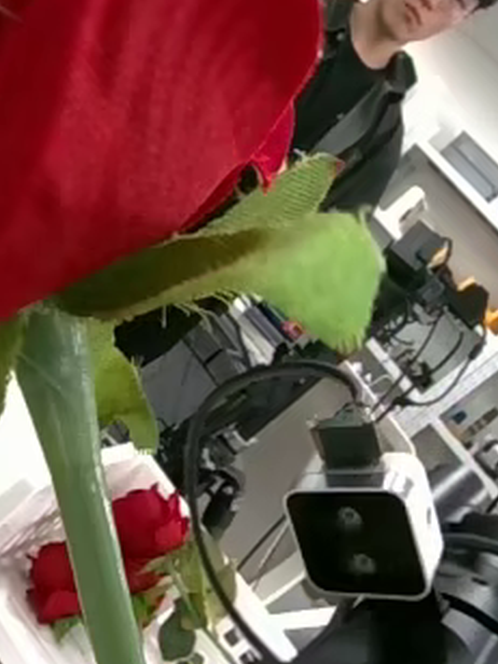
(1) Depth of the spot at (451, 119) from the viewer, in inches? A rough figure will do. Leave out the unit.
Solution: 219
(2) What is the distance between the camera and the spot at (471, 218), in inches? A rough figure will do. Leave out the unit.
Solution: 210
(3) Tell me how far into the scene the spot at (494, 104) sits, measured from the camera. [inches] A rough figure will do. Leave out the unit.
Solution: 218
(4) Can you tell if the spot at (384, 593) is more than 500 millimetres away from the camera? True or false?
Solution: False.
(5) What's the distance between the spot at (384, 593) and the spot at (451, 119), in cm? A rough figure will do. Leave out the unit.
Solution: 561
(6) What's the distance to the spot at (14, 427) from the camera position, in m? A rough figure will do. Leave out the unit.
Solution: 0.91
